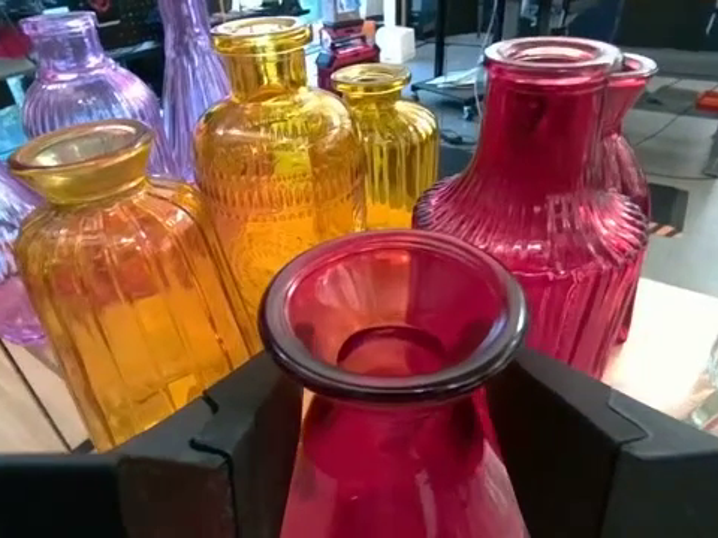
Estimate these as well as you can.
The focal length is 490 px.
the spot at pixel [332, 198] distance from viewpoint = 172 mm
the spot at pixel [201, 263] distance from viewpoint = 141 mm
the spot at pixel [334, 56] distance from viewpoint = 3509 mm
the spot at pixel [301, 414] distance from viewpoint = 97 mm
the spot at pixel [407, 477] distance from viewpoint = 88 mm
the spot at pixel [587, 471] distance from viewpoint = 67 mm
